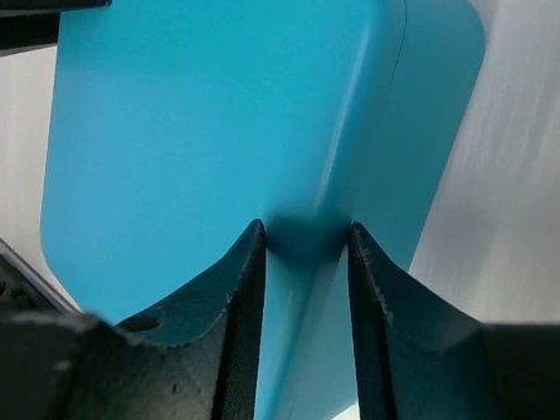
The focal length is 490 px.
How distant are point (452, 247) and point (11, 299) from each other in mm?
438

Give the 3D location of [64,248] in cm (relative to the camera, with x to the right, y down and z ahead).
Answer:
(-10.4, 1.8, 24.8)

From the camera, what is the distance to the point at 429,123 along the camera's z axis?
146 mm

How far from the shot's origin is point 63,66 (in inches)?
9.04

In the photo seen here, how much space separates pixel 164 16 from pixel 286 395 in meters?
0.132

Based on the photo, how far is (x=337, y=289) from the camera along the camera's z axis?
0.482 ft

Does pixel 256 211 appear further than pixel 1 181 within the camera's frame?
No

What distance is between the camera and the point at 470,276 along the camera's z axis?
0.165m

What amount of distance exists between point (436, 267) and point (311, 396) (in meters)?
0.062

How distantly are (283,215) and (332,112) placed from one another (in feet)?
0.108

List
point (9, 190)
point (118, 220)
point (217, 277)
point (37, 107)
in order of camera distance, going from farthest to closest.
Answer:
1. point (9, 190)
2. point (37, 107)
3. point (118, 220)
4. point (217, 277)

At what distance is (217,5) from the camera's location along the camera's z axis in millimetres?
150

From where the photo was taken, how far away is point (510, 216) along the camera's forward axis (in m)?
0.153

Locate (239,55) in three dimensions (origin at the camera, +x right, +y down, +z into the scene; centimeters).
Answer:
(-1.2, -4.6, 14.5)

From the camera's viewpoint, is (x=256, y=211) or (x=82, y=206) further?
(x=82, y=206)

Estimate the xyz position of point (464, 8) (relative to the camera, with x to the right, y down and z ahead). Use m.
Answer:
(0.057, -0.062, 0.144)

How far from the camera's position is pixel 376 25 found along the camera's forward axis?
11.4 centimetres

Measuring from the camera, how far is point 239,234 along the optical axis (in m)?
0.153

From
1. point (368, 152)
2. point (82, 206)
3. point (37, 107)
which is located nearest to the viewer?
point (368, 152)

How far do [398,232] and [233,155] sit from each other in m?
0.060

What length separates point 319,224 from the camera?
132 mm

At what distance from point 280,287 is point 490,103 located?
3.49 inches

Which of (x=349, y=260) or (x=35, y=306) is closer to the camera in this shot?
(x=349, y=260)
